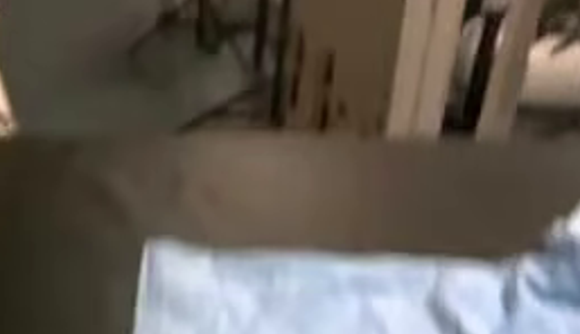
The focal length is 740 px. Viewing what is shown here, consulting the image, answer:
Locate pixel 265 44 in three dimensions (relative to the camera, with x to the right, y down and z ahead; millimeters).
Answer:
(-129, -563, 3501)

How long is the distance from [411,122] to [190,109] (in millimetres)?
1680

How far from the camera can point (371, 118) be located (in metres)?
1.53

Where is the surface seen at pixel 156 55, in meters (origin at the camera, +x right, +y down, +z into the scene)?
(-0.660, -0.547, 3.628)

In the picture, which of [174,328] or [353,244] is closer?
[174,328]

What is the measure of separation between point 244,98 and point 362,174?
2589 millimetres

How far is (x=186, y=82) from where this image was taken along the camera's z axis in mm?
3332

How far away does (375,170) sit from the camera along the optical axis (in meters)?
0.67

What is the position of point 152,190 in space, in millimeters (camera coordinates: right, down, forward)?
(-110, 19, 580)

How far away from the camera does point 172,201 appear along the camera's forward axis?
0.57 metres

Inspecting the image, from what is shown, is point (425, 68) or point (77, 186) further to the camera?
point (425, 68)

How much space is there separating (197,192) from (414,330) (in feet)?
0.68

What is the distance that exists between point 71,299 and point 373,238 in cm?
23.1

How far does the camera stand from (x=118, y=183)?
58.4 centimetres

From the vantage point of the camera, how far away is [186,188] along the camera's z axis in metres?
0.59

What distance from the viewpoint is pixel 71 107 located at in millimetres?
2887

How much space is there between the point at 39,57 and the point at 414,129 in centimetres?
242.0

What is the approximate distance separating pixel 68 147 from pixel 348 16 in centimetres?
109.7

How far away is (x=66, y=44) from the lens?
3.62m

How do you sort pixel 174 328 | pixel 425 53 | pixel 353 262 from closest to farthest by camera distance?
1. pixel 174 328
2. pixel 353 262
3. pixel 425 53

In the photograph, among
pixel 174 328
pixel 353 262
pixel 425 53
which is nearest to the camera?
pixel 174 328

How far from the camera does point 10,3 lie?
4204mm

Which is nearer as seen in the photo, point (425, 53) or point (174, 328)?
point (174, 328)
